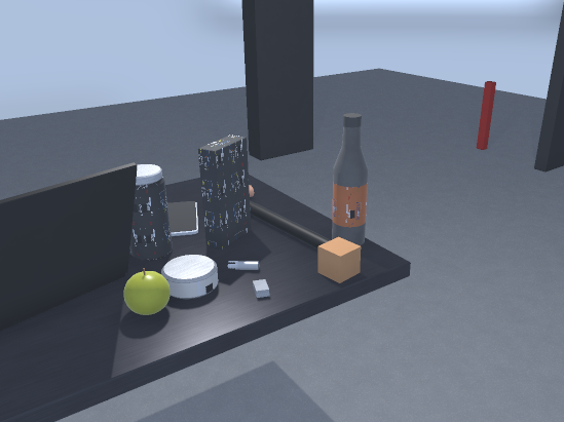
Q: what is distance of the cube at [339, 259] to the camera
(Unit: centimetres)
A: 84.0
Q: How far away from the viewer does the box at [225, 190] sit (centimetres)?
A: 94.4
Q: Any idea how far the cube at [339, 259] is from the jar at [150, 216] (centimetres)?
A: 31.8
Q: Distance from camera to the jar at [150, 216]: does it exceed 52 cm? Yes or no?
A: yes
